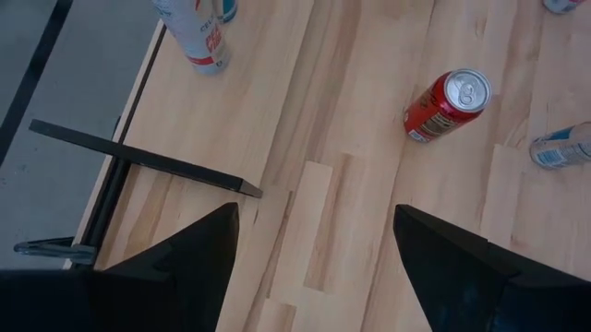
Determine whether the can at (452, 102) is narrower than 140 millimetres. yes
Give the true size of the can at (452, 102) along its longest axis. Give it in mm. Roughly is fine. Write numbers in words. one hundred twenty-two millimetres
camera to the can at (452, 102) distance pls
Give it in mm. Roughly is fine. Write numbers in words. three hundred forty millimetres
